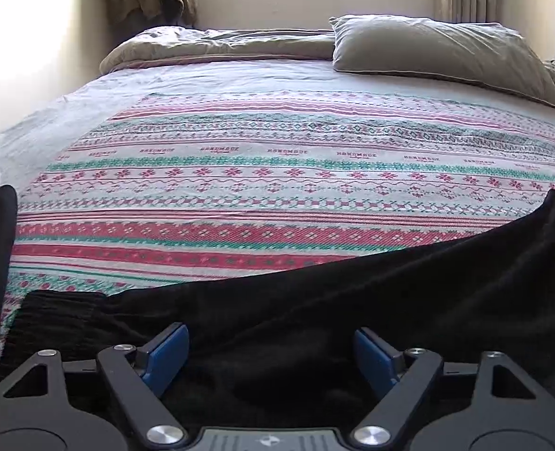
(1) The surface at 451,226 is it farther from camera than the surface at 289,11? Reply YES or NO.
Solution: NO.
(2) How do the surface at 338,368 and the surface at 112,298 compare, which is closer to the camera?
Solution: The surface at 338,368.
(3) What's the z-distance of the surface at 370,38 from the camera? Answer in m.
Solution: 0.700 meters.
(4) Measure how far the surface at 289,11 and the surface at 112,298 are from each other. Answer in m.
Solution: 2.244 meters.
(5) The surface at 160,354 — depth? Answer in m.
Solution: 0.104 meters.
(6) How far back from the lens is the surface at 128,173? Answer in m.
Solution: 0.312 meters.
